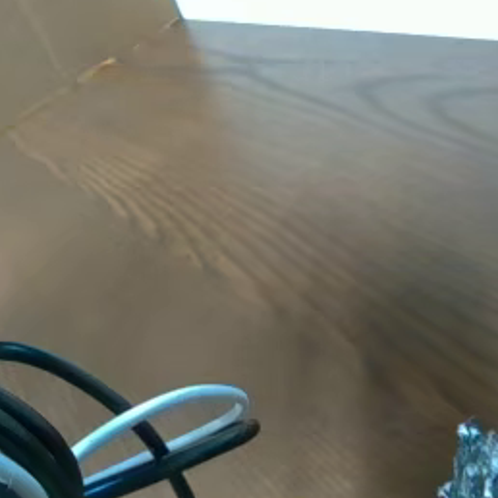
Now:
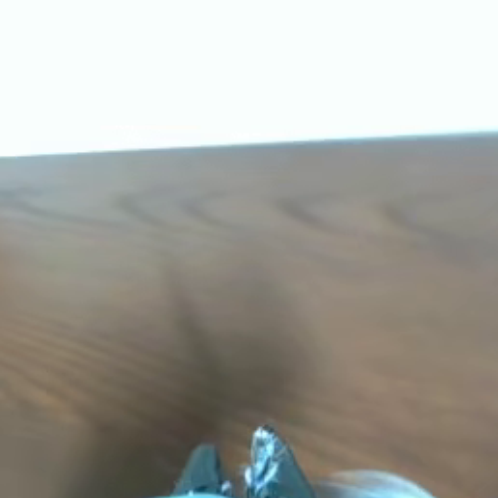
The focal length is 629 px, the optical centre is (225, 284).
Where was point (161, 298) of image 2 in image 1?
[374, 194]
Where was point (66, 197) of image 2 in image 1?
[302, 73]
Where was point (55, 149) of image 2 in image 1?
[302, 22]
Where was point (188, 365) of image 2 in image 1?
[385, 271]
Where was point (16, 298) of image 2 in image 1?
[228, 165]
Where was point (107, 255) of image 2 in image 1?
[328, 139]
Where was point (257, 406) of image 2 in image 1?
[452, 334]
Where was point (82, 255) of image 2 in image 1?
[302, 135]
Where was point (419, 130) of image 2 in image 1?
out of view
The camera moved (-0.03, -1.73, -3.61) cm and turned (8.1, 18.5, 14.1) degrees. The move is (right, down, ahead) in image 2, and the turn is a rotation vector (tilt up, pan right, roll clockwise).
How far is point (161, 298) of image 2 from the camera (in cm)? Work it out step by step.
In image 1: (374, 194)
Lens distortion: small
Without the rotation = (374, 194) rotated by (-8.1, -18.5, -14.1) degrees = (154, 276)
Disparity in y = 276 - 298 = -22 px
Pixels from centre = 276 - 284 = -8 px
Depth = (focal length · move down - pixels from centre · move ahead) / disparity = (629 · (-1.73) - (-8) · (-3.61)) / (-22) = (-1088.17 - 28.88) / (-22) = -1117.05 / (-22) = 50.8 cm
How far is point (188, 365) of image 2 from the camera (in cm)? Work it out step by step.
In image 1: (385, 271)
Lens distortion: small
Without the rotation = (385, 271) rotated by (-8.1, -18.5, -14.1) degrees = (184, 346)
Disparity in y = 346 - 365 = -19 px
Pixels from centre = 346 - 284 = 62 px
Depth = (focal length · move down - pixels from centre · move ahead) / disparity = (629 · (-1.73) - 62 · (-3.61)) / (-19) = (-1088.17 - (-223.82)) / (-19) = -864.35 / (-19) = 45.5 cm
